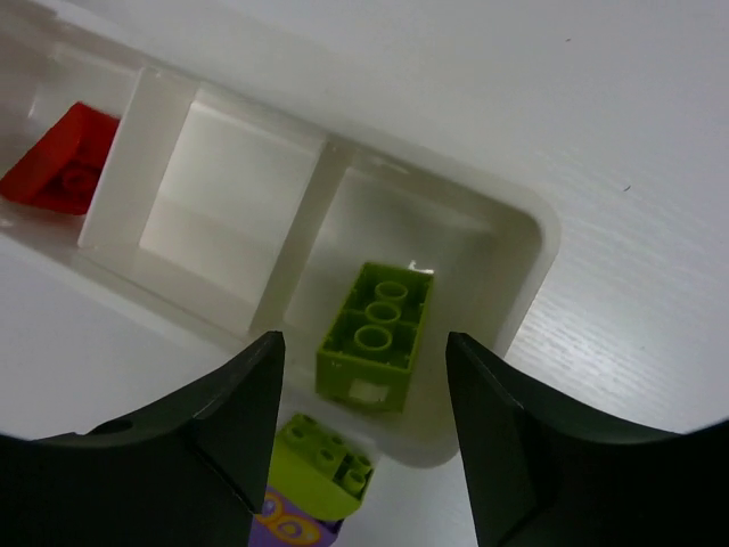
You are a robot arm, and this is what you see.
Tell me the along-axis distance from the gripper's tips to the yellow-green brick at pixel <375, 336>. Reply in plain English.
It's 0.3 in.

